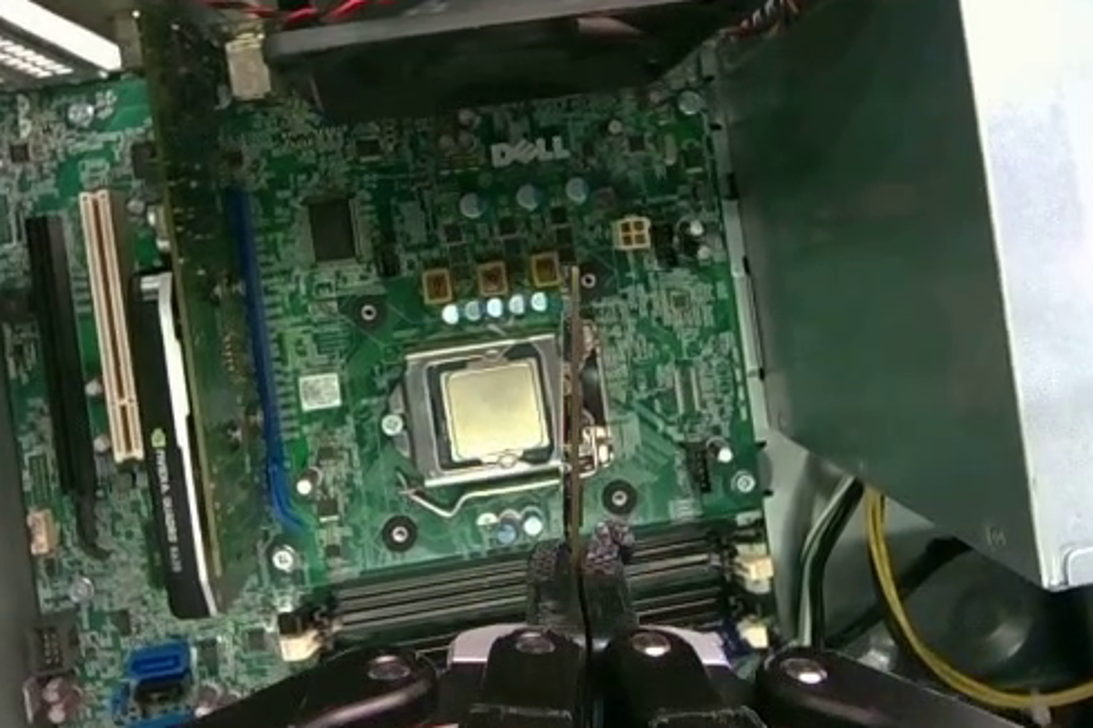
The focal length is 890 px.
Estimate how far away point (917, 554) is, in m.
0.32
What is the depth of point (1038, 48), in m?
0.17
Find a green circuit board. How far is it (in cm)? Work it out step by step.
Location: (352, 251)
Endpoints: (15, 411), (736, 308)
Apparent size = √((736 − 15)² + (411 − 308)²) = 728 px
Real size ≈ 24.3 cm
Depth = focal length × real size / apparent size = 890 × 24.3 / 728 = 29.7 cm
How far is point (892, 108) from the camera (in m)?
0.20
